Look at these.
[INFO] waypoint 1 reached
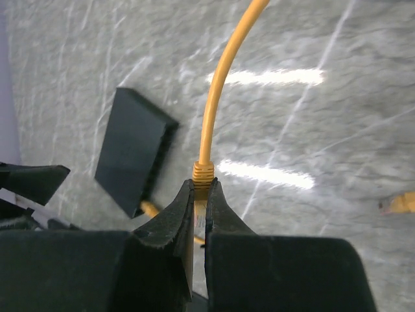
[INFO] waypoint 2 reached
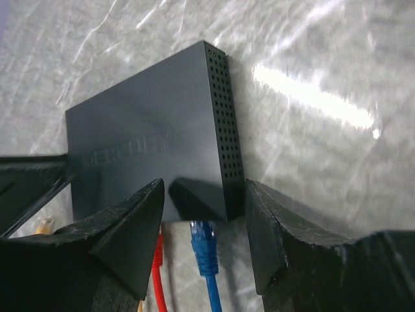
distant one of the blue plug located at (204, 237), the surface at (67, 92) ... The surface at (67, 92).
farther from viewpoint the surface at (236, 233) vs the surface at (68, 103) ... The surface at (68, 103).
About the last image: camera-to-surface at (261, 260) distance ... 9.7 cm.
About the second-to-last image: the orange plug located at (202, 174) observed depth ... 14.1 cm.
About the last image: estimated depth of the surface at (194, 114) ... 14.3 cm.
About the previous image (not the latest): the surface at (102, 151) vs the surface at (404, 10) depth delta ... 19.6 cm.
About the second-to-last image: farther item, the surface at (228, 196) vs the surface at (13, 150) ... The surface at (13, 150).
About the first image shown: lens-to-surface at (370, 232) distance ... 21.8 cm.
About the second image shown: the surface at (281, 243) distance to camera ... 6.9 cm.
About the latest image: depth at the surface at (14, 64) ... 36.3 cm.
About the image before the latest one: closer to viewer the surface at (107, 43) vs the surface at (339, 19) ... The surface at (339, 19).
